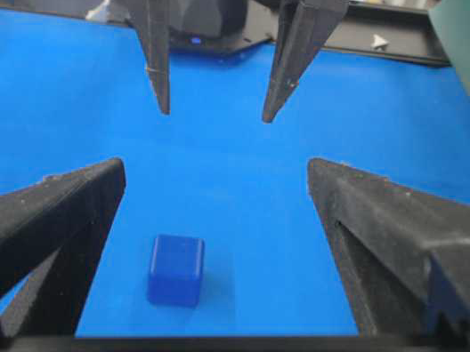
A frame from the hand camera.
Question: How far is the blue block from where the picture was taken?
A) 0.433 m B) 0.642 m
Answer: A

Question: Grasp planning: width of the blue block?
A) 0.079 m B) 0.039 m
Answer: B

